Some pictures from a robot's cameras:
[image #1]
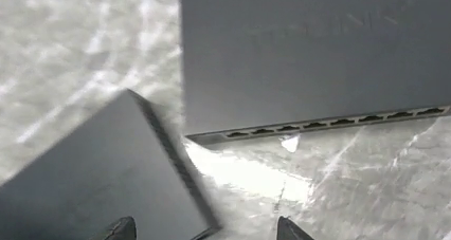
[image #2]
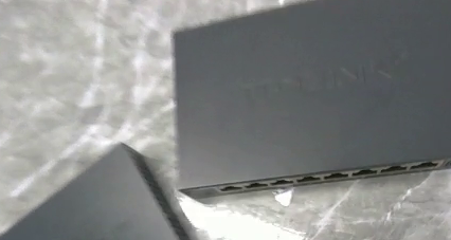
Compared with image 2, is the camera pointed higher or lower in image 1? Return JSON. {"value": "lower"}
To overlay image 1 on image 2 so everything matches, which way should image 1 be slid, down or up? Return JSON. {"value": "down"}
